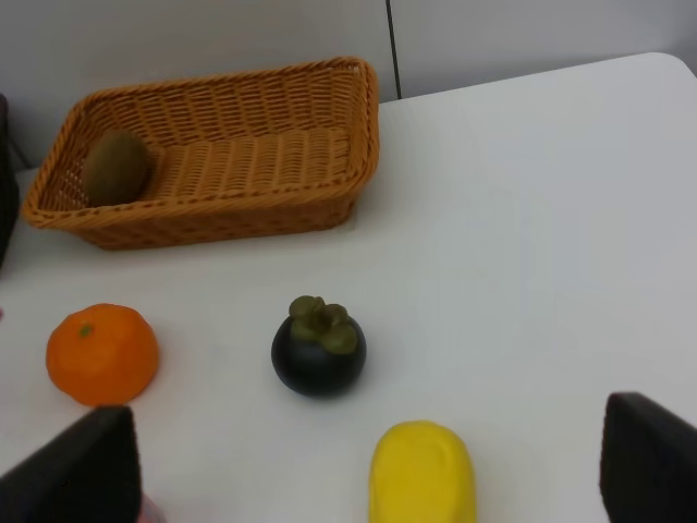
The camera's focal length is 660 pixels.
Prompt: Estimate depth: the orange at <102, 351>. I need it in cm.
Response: 44

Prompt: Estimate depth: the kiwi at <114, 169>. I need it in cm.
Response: 60

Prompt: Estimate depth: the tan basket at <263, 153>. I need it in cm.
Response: 66

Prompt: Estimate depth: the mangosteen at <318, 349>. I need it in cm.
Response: 41

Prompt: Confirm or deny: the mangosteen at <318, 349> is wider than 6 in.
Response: no

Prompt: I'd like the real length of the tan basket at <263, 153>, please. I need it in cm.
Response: 29

